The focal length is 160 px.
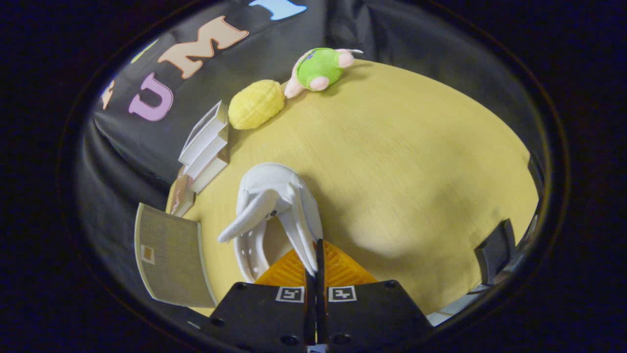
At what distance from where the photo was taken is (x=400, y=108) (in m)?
0.220

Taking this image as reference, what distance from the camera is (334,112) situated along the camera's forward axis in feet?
0.942

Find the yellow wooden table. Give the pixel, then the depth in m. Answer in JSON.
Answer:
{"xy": [401, 162], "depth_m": 0.181}

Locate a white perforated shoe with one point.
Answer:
[274, 206]

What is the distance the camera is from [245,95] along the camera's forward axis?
321 millimetres

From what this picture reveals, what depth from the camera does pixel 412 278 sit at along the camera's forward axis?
0.113m

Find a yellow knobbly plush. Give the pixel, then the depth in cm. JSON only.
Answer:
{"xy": [255, 104], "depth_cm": 31.9}

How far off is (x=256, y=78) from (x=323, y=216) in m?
0.754

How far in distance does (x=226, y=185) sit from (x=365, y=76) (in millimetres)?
468

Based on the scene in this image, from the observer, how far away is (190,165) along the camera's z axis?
0.338 metres

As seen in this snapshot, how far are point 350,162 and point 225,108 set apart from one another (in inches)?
18.80

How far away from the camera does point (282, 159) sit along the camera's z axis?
28.5cm

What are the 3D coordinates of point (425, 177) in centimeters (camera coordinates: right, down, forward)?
(12.7, -0.7, 15.8)

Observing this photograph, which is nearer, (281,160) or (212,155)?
(281,160)

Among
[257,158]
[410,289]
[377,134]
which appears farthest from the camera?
[257,158]

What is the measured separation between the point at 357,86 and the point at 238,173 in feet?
1.181

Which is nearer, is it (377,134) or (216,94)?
(377,134)

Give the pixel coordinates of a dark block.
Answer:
(495,250)

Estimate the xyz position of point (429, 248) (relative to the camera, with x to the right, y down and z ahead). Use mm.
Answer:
(115, 77, 122)

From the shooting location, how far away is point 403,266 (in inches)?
4.90

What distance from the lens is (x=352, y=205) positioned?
0.185 m
